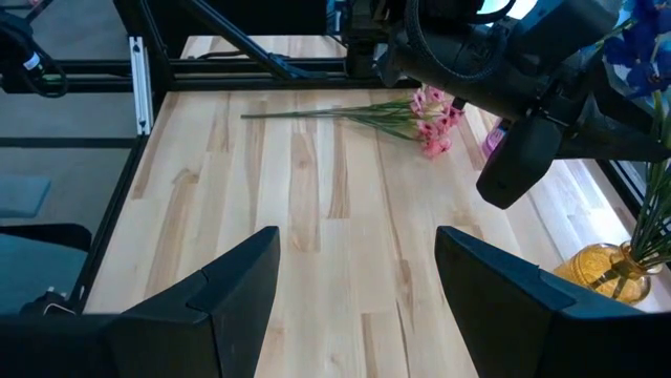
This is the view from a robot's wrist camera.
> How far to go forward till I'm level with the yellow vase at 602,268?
0.190 meters
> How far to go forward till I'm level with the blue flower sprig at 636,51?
0.156 meters
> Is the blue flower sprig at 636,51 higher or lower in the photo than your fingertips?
higher
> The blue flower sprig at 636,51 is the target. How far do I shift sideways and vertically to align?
right by 0.200 meters, up by 0.060 meters
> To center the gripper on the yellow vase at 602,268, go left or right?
right
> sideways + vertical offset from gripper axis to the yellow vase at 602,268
right by 0.258 meters, down by 0.140 meters
